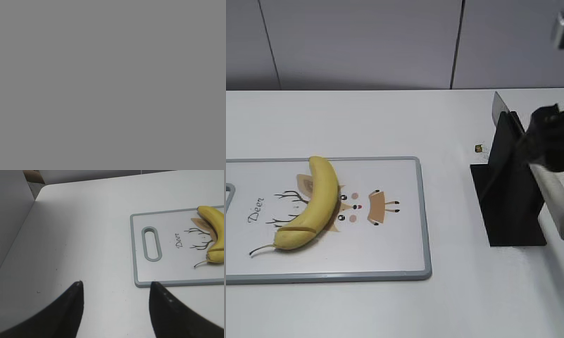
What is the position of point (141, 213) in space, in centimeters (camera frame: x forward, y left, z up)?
(49.3, -8.1, 10.1)

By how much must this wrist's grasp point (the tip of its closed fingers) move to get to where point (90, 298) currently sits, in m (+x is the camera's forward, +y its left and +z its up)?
(0.229, 0.048, -0.069)

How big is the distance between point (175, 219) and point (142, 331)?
0.972ft

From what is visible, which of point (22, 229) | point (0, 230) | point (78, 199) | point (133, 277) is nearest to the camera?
point (133, 277)

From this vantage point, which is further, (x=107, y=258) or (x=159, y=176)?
(x=159, y=176)

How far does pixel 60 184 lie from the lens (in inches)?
25.62

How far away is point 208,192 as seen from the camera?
1.729 feet

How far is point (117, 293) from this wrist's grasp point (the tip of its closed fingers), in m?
0.238

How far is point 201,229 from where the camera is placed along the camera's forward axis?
0.425m

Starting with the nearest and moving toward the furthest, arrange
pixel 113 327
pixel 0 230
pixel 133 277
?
1. pixel 113 327
2. pixel 133 277
3. pixel 0 230

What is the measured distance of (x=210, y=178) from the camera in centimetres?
57.5

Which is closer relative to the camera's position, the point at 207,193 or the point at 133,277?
the point at 133,277

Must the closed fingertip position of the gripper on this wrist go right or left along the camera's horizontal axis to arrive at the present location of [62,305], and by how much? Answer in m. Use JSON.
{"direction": "left", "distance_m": 0.027}

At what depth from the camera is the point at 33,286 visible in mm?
381

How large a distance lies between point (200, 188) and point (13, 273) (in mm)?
581

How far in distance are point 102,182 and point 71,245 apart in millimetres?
304

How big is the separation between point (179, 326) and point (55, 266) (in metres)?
0.377

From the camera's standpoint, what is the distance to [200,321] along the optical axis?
0.073 meters

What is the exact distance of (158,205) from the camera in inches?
20.17

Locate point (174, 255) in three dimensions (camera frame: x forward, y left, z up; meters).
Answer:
(0.386, -0.137, -0.016)

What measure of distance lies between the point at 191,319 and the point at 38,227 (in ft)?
1.669

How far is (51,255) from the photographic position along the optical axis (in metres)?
0.432

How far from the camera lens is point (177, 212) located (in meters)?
0.479

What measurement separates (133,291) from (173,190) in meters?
0.374

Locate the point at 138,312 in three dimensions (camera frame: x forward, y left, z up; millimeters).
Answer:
(322, -47, -119)

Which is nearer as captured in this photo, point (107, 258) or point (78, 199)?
point (107, 258)

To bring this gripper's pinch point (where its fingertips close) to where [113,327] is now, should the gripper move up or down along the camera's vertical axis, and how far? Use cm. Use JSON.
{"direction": "down", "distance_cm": 10.9}
